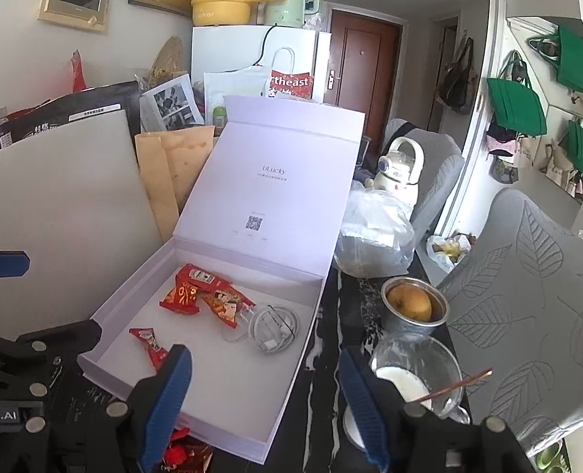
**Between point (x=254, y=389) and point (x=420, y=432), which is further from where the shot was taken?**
Point (x=254, y=389).

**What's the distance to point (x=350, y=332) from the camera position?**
37.3 cm.

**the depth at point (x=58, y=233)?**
27.3 cm.

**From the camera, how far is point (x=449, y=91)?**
183.6 cm.

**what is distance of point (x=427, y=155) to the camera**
70.1 cm.

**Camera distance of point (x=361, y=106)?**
373.3 cm.

